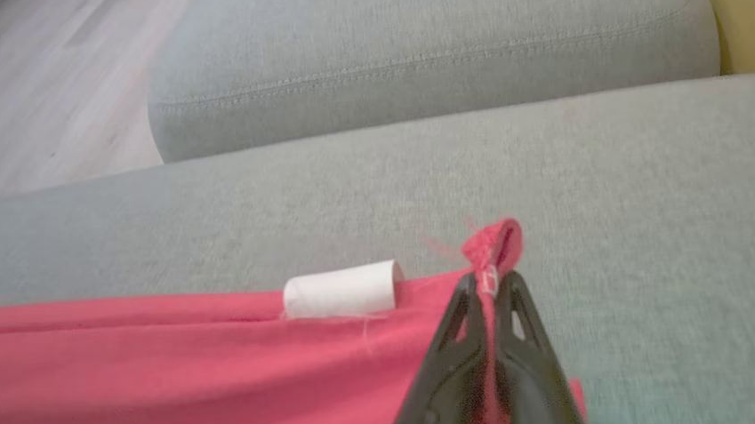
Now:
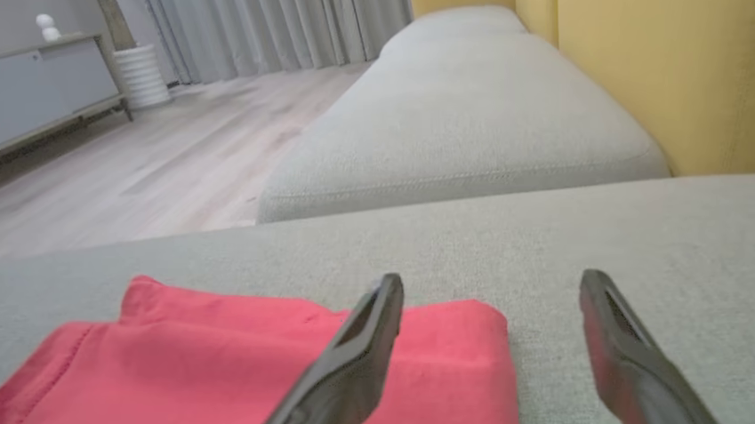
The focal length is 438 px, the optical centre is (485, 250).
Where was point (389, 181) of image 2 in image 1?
[299, 75]
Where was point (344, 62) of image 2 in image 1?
out of view
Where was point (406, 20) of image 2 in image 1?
out of view
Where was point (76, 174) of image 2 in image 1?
[18, 20]
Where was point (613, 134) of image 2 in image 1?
out of view
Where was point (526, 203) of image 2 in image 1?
[464, 164]
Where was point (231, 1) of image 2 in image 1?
out of view
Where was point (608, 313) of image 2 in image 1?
on the gripper
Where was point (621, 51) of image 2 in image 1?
out of view
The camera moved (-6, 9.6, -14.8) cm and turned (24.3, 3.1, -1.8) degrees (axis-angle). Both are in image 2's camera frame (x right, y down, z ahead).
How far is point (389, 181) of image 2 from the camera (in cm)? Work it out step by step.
Match in image 1: (299, 75)
Lens distortion: small
With the camera's turn undone = (299, 75) rotated by (-24.3, -3.1, 1.8) degrees = (288, 262)
Disparity in x = 288 - 389 = -101 px
Pixels from centre = 288 - 485 = -197 px
Depth = (focal length × move right - pixels from centre × move ahead) / disparity = (438 × (-6) - (-197) × (-14.8)) / (-101) = (-2628 - 2915.6) / (-101) = -5543.6 / (-101) = 54.9 cm
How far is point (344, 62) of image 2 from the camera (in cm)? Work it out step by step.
Match in image 1: out of view, so can't triangulate
Depth ≈ 337.8 cm
